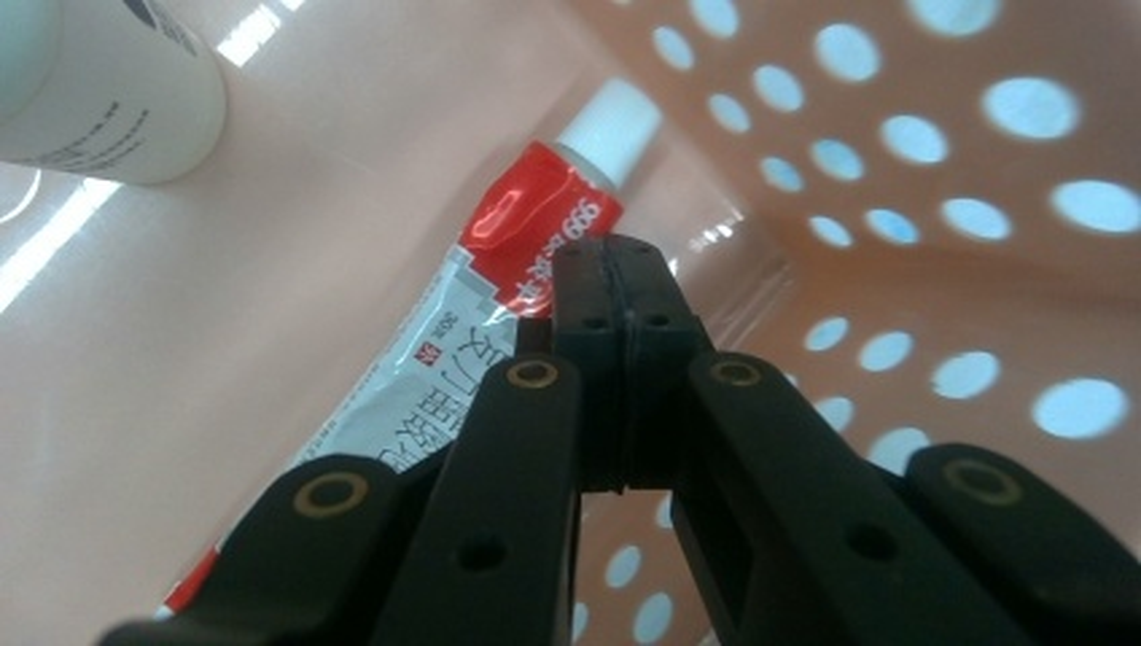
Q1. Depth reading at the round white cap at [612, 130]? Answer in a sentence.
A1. The round white cap at [612, 130] is at a depth of 104 millimetres.

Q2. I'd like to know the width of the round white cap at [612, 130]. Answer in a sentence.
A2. Width-wise, the round white cap at [612, 130] comes in at 14 millimetres.

